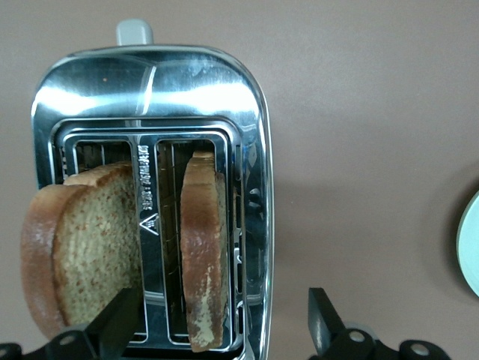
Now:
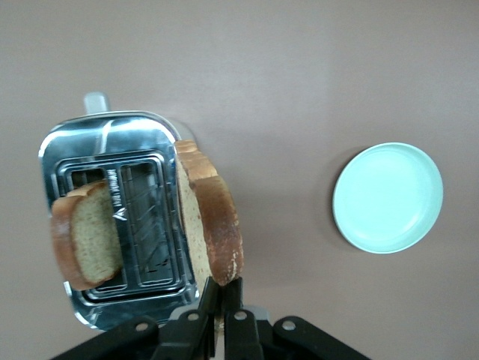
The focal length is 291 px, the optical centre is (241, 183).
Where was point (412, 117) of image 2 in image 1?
out of view
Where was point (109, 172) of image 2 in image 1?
[139, 149]
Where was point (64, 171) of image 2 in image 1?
[67, 140]
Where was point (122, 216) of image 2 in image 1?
[151, 227]
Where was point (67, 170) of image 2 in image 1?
[72, 139]
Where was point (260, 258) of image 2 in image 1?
[332, 292]
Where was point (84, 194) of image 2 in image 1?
[93, 184]
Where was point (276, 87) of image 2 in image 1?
[395, 52]
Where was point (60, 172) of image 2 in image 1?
[61, 141]
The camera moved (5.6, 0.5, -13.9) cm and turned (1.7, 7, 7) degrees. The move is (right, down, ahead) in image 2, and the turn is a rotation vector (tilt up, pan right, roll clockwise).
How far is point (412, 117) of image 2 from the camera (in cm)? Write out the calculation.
In image 1: out of view, so can't triangulate
Depth by eye ≈ 50.7 cm
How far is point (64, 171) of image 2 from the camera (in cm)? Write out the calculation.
In image 1: (67, 140)
Lens distortion: small
With the camera's turn undone = (67, 140) rotated by (-1.7, -7, -7) degrees = (11, 171)
Disparity in x = 11 - 64 = -53 px
Pixels from centre = 11 - 241 = -230 px
Depth = (focal length · move right - pixels from centre · move ahead) / disparity = (291 · 5.6 - (-230) · (-13.9)) / (-53) = (1629.6 - 3197) / (-53) = -1567.4 / (-53) = 29.6 cm
